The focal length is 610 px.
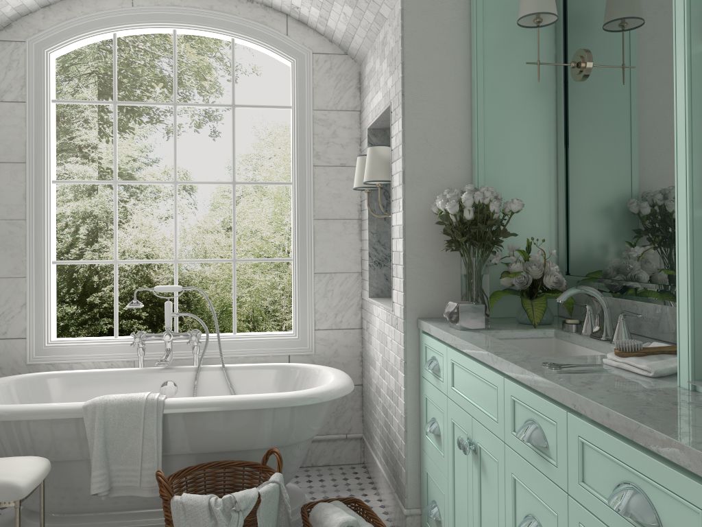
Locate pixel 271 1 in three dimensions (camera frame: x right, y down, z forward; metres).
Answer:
(-0.52, -1.56, 4.01)

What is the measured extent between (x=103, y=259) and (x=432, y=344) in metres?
7.20

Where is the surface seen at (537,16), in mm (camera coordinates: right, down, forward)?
(861, -1018, 2801)

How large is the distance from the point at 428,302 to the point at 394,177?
67cm

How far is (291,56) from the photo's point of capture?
4.12 meters

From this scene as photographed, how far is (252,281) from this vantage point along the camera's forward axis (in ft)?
29.9

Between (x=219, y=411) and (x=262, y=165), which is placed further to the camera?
(x=262, y=165)

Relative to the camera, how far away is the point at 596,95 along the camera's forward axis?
8.92ft

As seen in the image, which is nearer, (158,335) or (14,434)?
(14,434)

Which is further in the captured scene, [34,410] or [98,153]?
[98,153]

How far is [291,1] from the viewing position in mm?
3894

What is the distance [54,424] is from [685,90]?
291 centimetres

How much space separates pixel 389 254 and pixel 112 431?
6.29 ft

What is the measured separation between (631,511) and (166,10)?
3.88 meters

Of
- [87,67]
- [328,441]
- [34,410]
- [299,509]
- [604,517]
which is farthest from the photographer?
[87,67]

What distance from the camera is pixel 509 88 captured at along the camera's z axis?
9.91 ft

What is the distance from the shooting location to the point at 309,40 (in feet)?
13.6

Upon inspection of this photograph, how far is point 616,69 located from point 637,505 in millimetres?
1899

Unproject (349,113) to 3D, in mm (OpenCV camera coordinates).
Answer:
(-12, -856, 4183)

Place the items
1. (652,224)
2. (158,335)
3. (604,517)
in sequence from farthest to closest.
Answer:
(158,335) > (652,224) > (604,517)

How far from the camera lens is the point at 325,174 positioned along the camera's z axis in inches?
164

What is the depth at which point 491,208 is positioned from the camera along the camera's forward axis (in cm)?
266

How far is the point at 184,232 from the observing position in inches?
353
